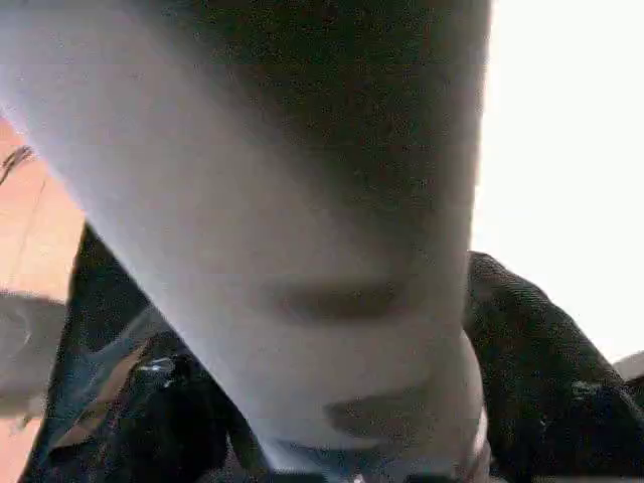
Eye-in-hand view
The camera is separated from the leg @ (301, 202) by 1.8 inches.
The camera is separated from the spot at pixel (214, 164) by 1.8 inches.
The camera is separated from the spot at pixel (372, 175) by 1.8 inches.
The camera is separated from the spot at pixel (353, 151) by 1.7 inches.
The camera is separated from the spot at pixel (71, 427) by 5.2 inches.
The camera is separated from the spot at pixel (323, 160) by 1.7 inches.
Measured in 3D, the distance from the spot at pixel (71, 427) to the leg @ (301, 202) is 5.3 inches.
